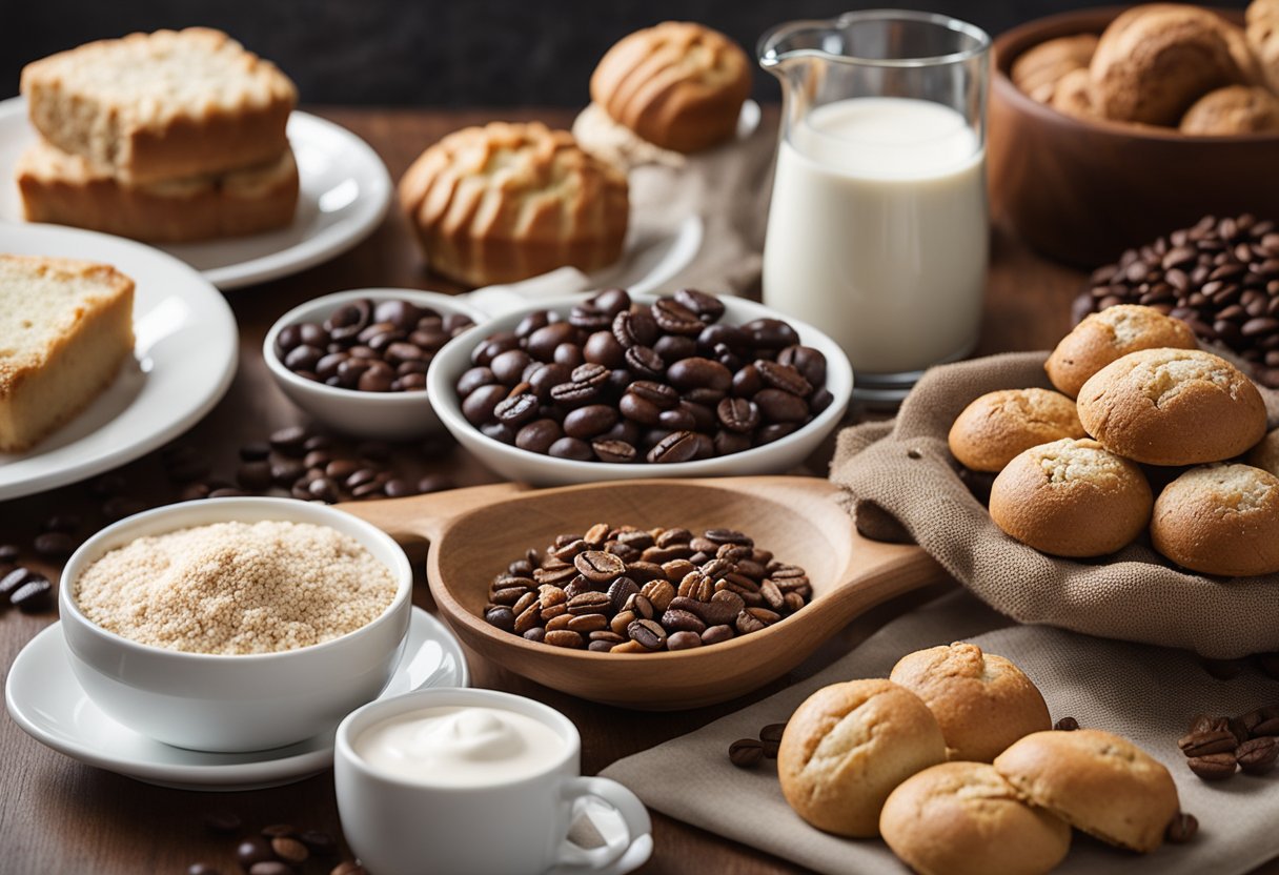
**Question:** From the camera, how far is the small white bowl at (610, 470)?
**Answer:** ~80.4 centimetres

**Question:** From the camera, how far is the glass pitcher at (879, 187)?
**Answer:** ~89.6 centimetres

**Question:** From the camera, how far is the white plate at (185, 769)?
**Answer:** ~67.3 centimetres

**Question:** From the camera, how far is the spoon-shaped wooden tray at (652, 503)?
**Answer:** ~79.4 centimetres

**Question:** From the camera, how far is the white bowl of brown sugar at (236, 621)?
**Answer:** ~68.7 centimetres

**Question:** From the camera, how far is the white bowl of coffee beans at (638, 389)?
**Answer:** ~82.3 centimetres

